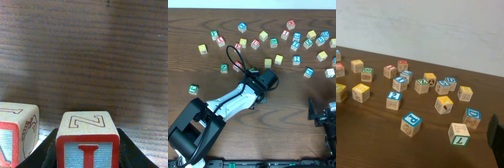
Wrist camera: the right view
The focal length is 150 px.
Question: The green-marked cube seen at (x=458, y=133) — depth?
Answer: About 28.3 centimeters

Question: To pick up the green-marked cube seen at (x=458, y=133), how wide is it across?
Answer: About 4.2 centimeters

